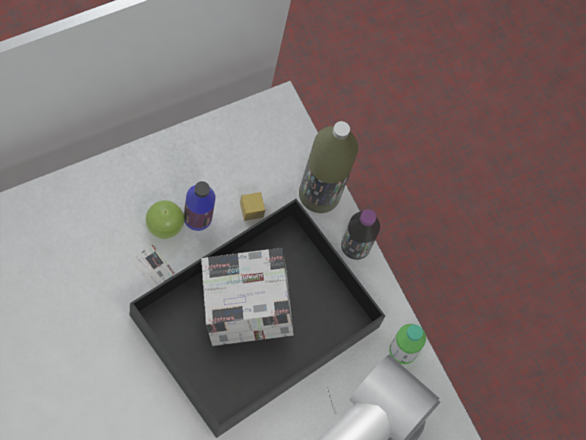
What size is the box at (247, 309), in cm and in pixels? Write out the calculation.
Actual size: about 17.0 cm
Endpoints: (240, 253), (251, 340)
Size in the image = sqrt((251 - 240)^2 + (340 - 253)^2) = 88 px
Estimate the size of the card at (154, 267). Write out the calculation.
Actual size: about 7.5 cm
Endpoints: (142, 251), (164, 280)
Size in the image = sqrt((164 - 142)^2 + (280 - 251)^2) = 36 px
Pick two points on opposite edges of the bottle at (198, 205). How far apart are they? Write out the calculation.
Actual size: about 5.6 cm
Endpoints: (184, 203), (213, 208)
Size in the image = sqrt((213 - 184)^2 + (208 - 203)^2) = 29 px
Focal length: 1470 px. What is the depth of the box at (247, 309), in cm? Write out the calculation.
Depth = focal length * actual size / size in the image = 1470 * 17.0 / 88 = 284.0 cm
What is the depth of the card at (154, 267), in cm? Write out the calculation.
Depth = focal length * actual size / size in the image = 1470 * 7.5 / 36 = 306.2 cm
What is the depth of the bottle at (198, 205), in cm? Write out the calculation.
Depth = focal length * actual size / size in the image = 1470 * 5.6 / 29 = 283.9 cm
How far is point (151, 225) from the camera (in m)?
2.92
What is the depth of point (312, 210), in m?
3.02
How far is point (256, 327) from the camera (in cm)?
280.8
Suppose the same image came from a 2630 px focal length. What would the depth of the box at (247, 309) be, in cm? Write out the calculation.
Depth = focal length * actual size / size in the image = 2630 * 17.0 / 88 = 508.1 cm
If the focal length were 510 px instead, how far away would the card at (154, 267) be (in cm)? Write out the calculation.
Depth = focal length * actual size / size in the image = 510 * 7.5 / 36 = 106.2 cm
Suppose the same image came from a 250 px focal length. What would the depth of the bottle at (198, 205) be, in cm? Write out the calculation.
Depth = focal length * actual size / size in the image = 250 * 5.6 / 29 = 48.3 cm
